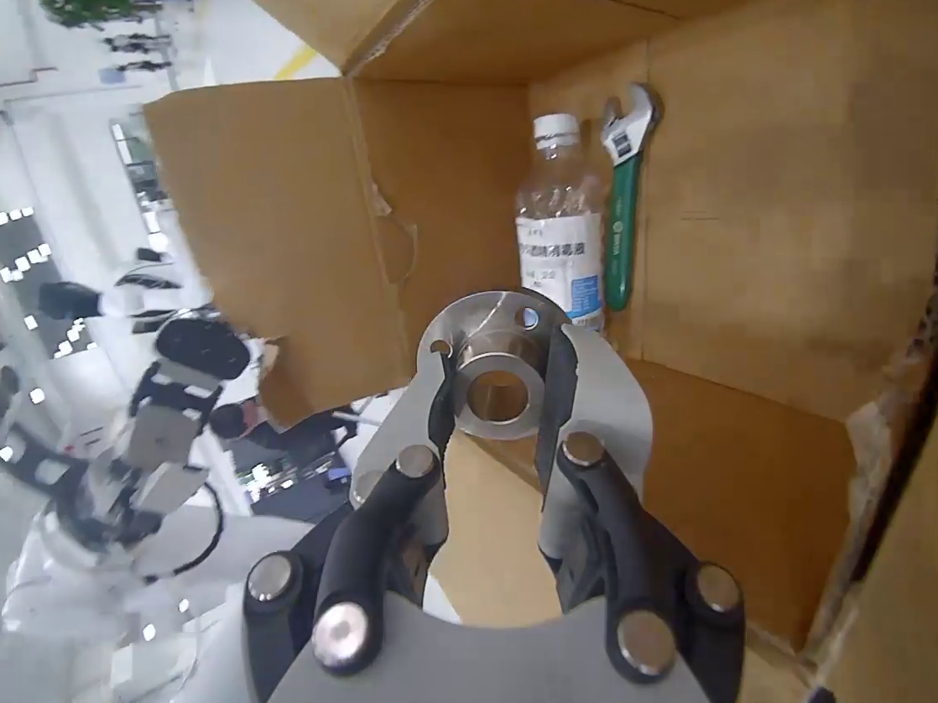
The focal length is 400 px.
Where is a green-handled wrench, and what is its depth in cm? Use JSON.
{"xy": [622, 211], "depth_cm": 28.5}
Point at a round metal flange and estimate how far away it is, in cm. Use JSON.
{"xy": [485, 326], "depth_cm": 13.4}
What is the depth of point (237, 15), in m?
3.08
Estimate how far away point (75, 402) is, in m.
4.89
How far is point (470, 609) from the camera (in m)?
0.26
